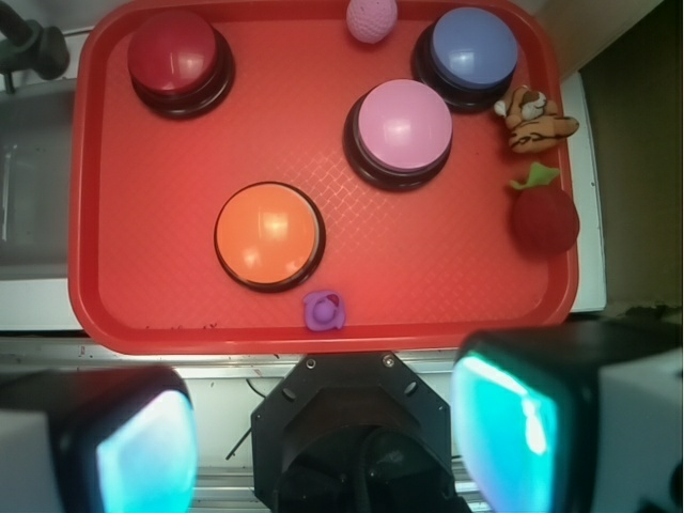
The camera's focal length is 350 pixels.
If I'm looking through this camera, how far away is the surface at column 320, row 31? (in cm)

30.2 cm.

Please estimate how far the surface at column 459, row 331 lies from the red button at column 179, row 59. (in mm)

308 mm.

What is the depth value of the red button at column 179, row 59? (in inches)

10.5 in.

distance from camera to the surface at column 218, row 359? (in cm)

28.6 cm.

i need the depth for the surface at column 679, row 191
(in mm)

229 mm.

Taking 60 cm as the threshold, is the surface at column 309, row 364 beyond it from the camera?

No.

